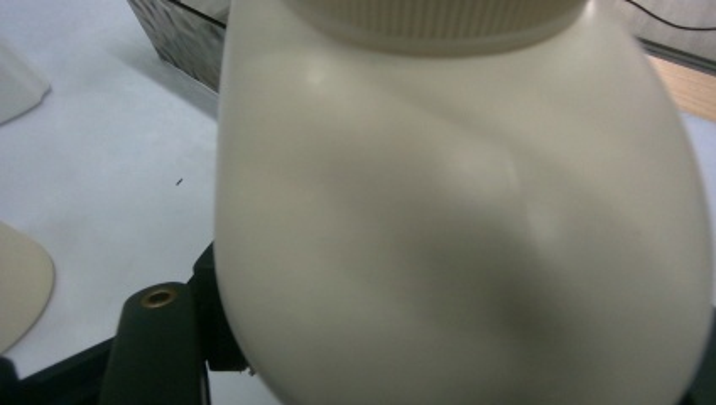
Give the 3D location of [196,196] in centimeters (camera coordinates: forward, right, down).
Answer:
(24.2, -10.6, -0.4)

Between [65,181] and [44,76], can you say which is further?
[44,76]

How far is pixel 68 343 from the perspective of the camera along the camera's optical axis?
0.194 m

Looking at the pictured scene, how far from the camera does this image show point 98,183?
0.249 metres

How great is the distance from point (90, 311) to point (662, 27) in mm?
1887

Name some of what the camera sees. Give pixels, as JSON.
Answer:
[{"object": "cream bottle", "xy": [456, 210]}]

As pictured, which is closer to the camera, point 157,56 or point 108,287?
point 108,287

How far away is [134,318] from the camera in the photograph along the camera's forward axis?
62mm

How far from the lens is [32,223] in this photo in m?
0.233

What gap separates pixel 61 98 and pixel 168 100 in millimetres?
88

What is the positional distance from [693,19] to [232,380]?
196.9 centimetres

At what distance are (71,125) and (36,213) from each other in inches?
3.05

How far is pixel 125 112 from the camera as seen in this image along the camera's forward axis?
28.4cm

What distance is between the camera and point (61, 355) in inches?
7.54

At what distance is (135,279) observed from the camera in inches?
8.38

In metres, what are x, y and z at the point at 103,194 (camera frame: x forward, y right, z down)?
(0.244, -0.170, -0.005)

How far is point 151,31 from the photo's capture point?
286 millimetres

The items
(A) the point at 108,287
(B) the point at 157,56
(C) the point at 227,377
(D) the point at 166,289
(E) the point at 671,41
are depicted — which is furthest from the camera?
(E) the point at 671,41
